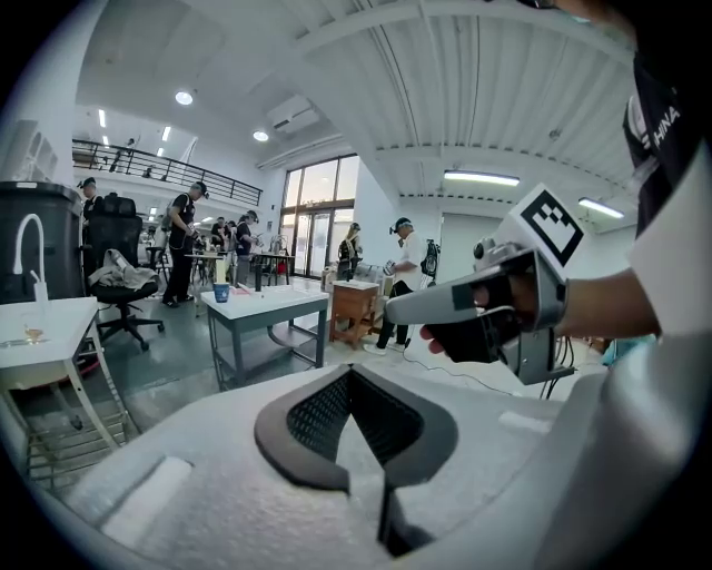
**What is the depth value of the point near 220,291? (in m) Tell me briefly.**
Maybe 0.7 m.

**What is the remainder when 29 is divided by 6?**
The remainder is 5

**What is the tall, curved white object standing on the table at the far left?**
a white faucet

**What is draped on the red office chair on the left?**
The office chair is black, not red, and a light-coloured cloth is lying on it.

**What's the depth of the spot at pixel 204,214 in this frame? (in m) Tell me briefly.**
Maybe 4.2 m.

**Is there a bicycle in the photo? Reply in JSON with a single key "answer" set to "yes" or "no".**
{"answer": "no"}

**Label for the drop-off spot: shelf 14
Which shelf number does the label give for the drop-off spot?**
The label gives shelf 14 for the drop-off spot.

